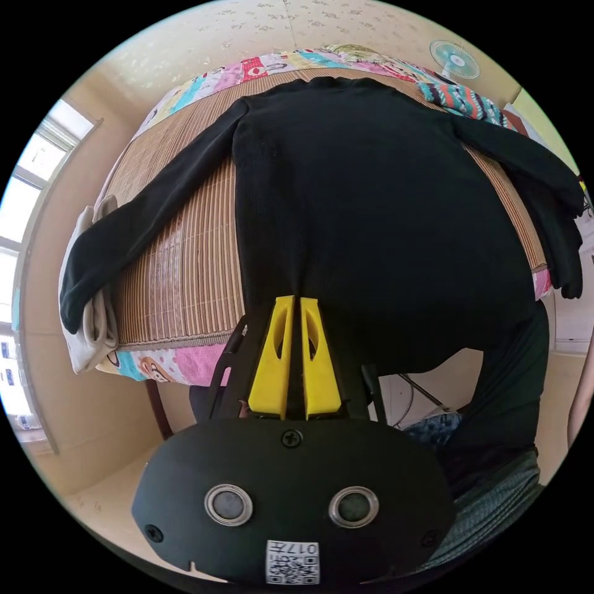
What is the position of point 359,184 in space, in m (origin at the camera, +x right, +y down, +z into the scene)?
(0.093, -0.185, 0.228)

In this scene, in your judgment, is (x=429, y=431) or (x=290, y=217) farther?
(x=429, y=431)

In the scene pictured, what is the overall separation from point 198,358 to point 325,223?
0.929 ft

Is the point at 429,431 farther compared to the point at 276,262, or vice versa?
the point at 429,431

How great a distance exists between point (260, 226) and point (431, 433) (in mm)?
623

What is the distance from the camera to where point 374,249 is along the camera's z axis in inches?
8.69

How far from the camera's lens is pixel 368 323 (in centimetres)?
21.6

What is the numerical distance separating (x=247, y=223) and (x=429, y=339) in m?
0.319

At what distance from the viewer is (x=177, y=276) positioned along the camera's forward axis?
0.851 feet

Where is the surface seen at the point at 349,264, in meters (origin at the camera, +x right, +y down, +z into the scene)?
(0.065, -0.051, 0.223)

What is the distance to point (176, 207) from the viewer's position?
10.55 inches

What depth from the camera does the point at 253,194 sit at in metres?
0.237

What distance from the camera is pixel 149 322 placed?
0.256 meters

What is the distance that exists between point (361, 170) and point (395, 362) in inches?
12.04

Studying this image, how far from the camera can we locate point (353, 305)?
0.218 metres

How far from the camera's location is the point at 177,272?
261 millimetres

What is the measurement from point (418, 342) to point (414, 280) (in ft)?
0.294

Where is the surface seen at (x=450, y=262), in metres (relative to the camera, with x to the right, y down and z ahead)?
(0.234, -0.064, 0.208)

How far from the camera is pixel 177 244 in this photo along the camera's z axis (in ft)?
0.879

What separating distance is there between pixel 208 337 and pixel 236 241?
15.4cm
